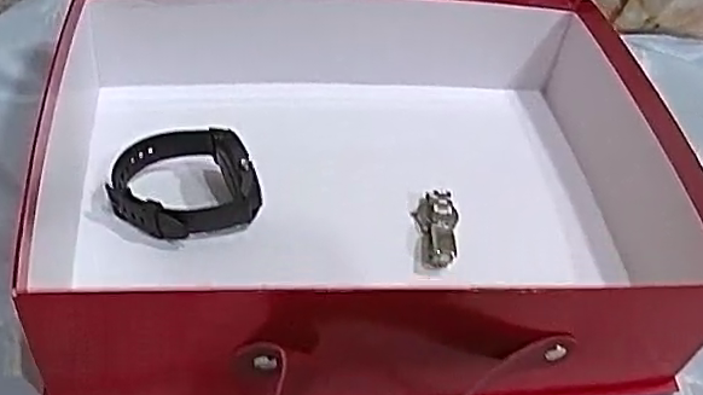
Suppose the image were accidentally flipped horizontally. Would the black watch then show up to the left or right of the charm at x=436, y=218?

right

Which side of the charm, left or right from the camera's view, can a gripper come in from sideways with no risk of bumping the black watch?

right

